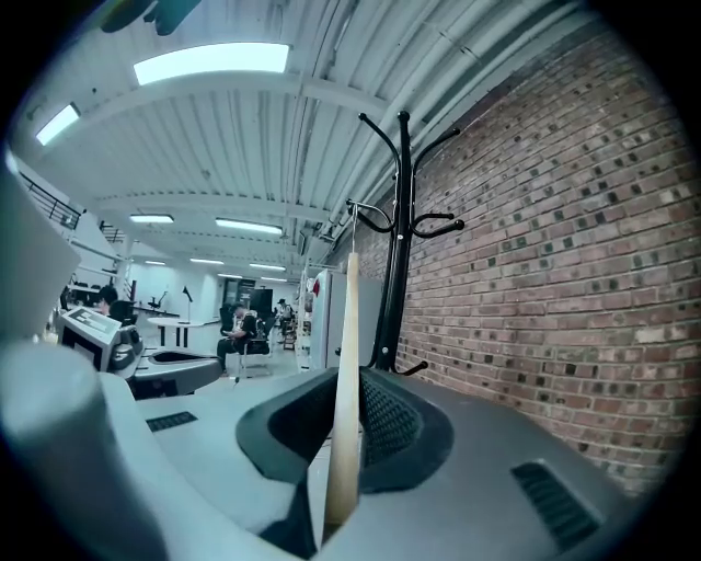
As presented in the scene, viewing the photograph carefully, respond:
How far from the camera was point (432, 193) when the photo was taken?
1.074m

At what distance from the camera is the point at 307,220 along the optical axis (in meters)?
3.030

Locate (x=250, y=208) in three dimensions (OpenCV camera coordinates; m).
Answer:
(-1.620, -1.175, 2.258)

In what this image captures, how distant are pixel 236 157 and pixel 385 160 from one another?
1.759 meters

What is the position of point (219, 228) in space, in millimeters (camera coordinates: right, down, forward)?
(-3063, -1250, 3118)

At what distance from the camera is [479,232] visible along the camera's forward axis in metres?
0.734

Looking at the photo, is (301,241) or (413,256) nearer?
(413,256)

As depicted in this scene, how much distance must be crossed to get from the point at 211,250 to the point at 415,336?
18.078ft

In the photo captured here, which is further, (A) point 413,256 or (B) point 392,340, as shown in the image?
(A) point 413,256

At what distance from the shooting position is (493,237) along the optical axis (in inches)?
25.87

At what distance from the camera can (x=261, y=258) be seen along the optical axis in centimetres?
431.8

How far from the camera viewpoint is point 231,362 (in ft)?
7.985

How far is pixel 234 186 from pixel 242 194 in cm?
19.6

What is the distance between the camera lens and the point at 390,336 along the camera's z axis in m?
0.326

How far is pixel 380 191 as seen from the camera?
5.757 feet

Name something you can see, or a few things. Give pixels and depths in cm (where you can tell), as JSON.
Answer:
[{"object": "hanger", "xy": [347, 361]}, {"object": "rack", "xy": [400, 219], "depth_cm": 34.8}]

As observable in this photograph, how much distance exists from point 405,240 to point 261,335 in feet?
9.122

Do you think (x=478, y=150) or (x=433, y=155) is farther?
(x=433, y=155)
